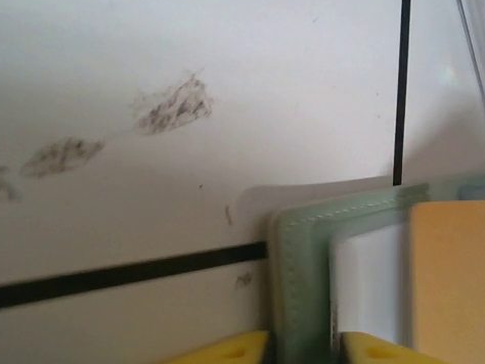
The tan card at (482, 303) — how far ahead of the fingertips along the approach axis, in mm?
14 mm
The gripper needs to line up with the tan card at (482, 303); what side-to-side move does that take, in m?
Right 0.046 m
